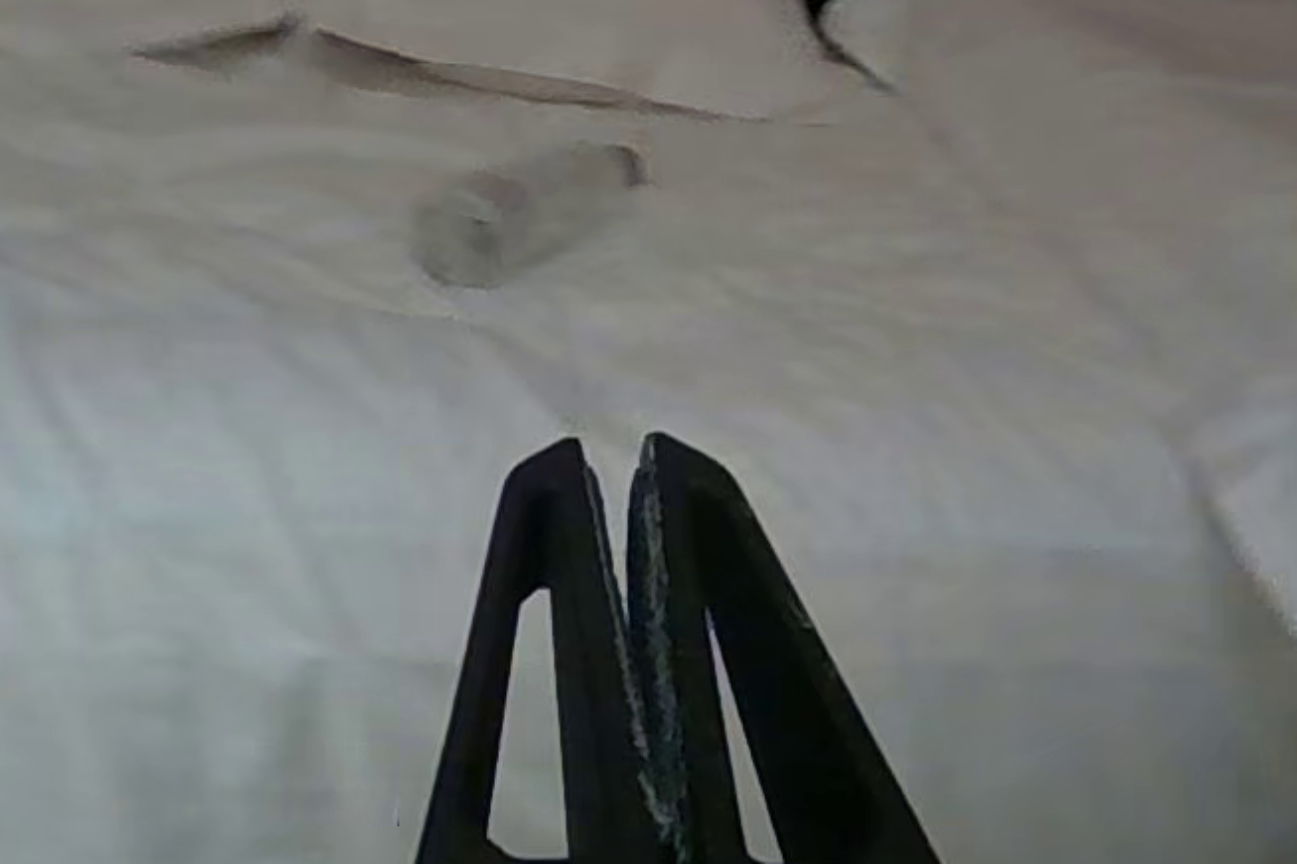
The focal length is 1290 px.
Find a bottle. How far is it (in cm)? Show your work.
Pixel: (513, 213)
Opposite edges: (507, 165), (551, 254)
Size in the image = √((551 − 507)² + (254 − 165)²) = 99 px
Actual size ≈ 5.7 cm
Depth = focal length × actual size ÷ size in the image = 1290 × 5.7 ÷ 99 = 74.3 cm
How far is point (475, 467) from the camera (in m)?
0.59
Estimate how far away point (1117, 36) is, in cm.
88.1
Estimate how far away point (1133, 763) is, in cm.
63.4
